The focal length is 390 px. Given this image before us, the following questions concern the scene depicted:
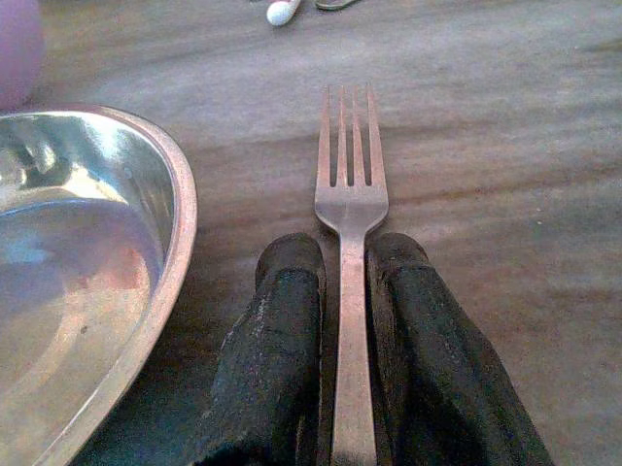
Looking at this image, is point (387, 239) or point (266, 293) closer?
point (266, 293)

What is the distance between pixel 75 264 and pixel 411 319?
106 mm

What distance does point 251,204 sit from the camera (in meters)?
0.127

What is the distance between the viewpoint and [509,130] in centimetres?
13.7

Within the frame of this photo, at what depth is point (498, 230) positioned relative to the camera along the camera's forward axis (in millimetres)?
109

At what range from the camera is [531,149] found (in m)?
0.129

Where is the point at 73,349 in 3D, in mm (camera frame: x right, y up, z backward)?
(-63, -32, -103)

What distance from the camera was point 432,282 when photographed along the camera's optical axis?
7.7cm

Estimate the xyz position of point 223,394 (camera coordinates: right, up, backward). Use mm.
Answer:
(-13, -24, -56)

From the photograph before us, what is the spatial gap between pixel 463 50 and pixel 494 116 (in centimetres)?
5.1

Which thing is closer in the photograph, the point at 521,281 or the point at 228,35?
the point at 521,281

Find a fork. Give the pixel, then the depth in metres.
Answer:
(350, 292), 0.101 metres

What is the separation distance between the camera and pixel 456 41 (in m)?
0.182

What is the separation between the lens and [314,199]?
128 mm

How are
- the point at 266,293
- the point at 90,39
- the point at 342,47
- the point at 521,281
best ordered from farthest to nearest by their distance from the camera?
the point at 90,39 → the point at 342,47 → the point at 521,281 → the point at 266,293

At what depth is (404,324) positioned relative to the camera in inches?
2.64

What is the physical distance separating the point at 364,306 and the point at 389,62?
4.85 inches

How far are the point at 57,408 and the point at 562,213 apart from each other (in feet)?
0.465
